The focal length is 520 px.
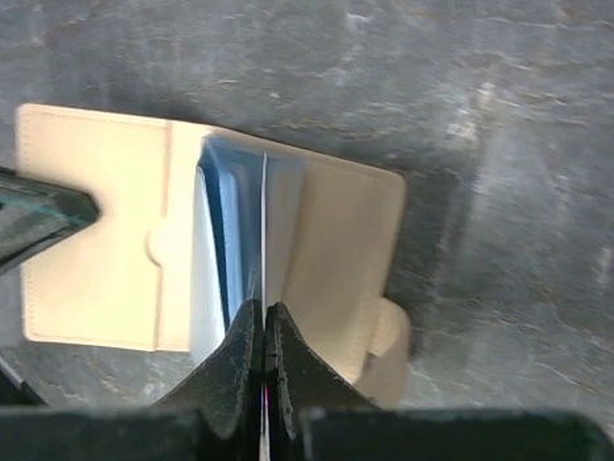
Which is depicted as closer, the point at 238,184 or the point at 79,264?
the point at 238,184

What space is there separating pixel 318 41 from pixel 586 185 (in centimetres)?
9.2

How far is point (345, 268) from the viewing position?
6.49 inches

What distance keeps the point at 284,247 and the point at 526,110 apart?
0.08 meters

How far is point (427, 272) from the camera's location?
167 millimetres

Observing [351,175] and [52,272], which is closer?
[351,175]

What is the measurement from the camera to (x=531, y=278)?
0.490ft

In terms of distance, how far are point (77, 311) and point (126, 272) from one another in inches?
1.12

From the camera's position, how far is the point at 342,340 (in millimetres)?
168

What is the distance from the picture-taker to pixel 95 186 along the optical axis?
0.676 feet

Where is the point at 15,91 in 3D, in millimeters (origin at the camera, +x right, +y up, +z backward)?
(-170, 81, -292)

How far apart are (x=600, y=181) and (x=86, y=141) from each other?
175 mm

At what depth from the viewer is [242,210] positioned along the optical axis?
162mm

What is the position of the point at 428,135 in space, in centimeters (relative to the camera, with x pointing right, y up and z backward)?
(3.6, 2.8, -15.9)

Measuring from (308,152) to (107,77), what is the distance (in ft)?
0.41

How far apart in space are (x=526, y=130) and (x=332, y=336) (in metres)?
0.08

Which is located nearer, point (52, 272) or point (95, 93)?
point (52, 272)

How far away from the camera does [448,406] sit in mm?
171

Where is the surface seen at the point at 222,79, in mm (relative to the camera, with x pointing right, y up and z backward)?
(-33, 58, -200)

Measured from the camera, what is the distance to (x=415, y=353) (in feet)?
0.57

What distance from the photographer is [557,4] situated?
0.13 m

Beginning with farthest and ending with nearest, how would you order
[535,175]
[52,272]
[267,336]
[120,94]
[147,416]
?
[120,94], [52,272], [535,175], [267,336], [147,416]

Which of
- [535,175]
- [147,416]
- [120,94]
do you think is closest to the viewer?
[147,416]
